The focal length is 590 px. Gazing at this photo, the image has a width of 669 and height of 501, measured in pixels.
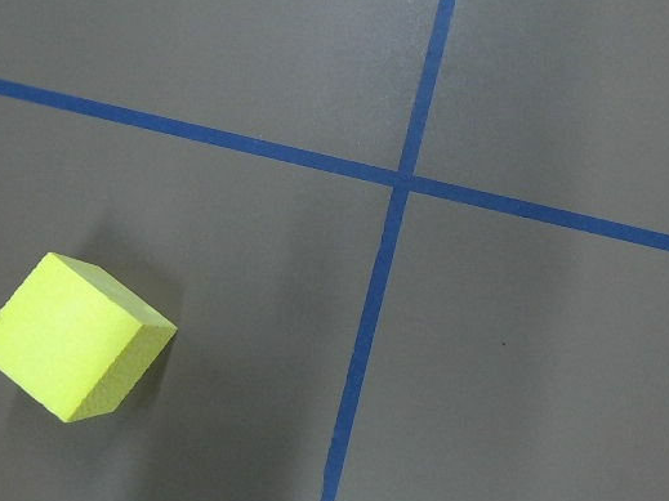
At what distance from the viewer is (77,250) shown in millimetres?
368

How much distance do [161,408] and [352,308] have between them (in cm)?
12.7

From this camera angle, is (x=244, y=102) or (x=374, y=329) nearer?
(x=374, y=329)

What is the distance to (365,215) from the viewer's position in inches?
14.44

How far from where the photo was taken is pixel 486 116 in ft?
1.23

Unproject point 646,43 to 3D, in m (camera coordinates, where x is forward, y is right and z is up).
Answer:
(0.379, 0.201, 0.134)

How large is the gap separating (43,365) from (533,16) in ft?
1.16

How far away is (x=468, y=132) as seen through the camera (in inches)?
14.69

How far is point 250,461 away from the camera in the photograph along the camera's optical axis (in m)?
0.35

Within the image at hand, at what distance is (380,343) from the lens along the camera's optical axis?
0.35m

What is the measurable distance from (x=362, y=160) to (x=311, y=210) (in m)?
0.04

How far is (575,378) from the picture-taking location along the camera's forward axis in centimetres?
34.9

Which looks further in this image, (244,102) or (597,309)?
(244,102)

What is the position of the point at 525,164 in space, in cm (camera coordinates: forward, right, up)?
(36.9, 11.9, 5.4)

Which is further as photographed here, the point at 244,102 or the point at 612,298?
the point at 244,102

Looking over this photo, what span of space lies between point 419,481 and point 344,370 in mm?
77

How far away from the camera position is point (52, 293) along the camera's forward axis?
30.0cm

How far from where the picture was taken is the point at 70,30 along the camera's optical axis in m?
0.39

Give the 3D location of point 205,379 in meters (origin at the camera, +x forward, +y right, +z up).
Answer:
(0.354, -0.076, -0.077)

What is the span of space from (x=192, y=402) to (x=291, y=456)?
6.7 cm

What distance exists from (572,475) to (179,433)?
231 millimetres
